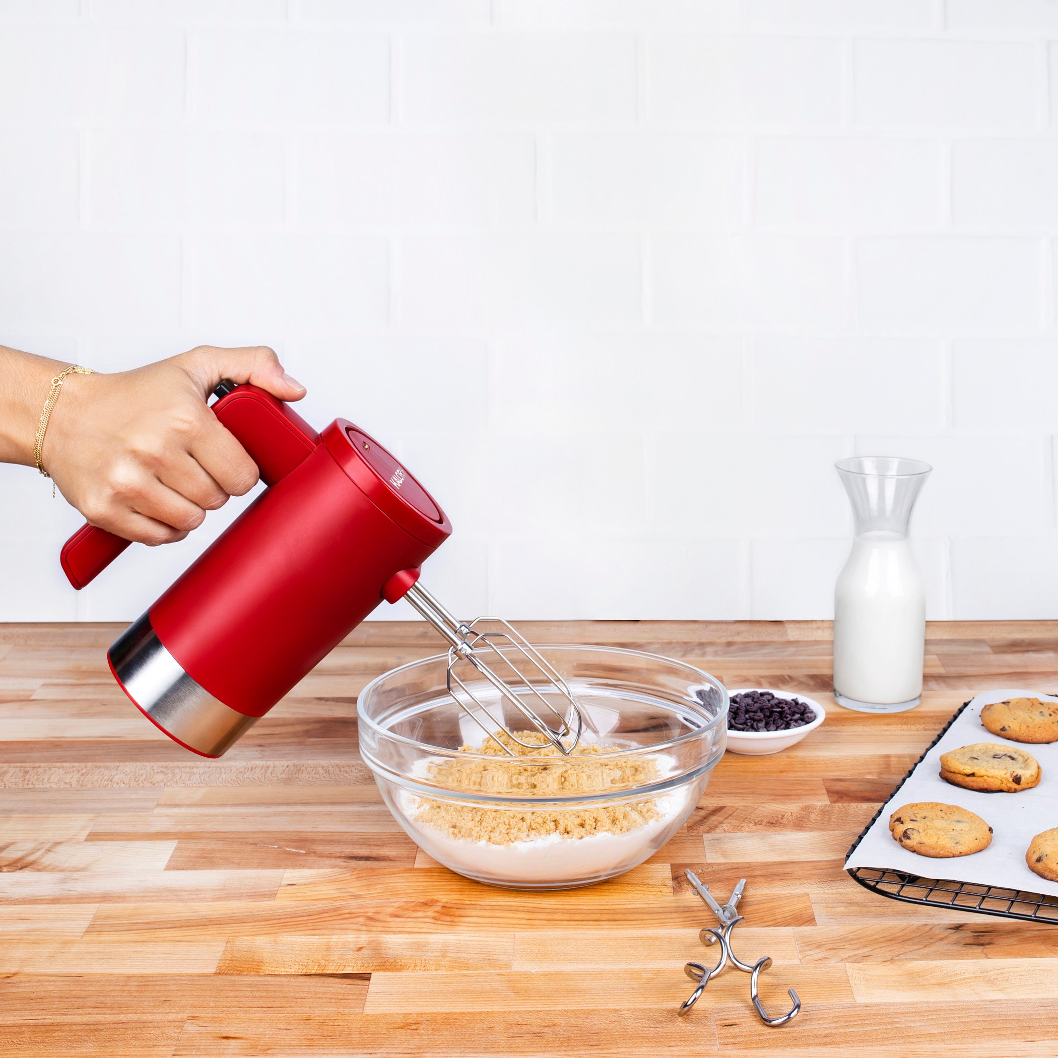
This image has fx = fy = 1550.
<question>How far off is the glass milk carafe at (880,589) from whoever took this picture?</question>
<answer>108.5 cm.</answer>
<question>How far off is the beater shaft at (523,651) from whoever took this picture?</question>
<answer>95.0 cm.</answer>
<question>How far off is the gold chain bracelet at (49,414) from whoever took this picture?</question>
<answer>87.9 cm.</answer>
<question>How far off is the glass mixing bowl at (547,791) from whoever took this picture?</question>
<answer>83.4 cm.</answer>
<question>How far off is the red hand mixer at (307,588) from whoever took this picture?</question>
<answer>83.3 cm.</answer>
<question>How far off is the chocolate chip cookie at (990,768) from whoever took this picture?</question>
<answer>92.7 cm.</answer>
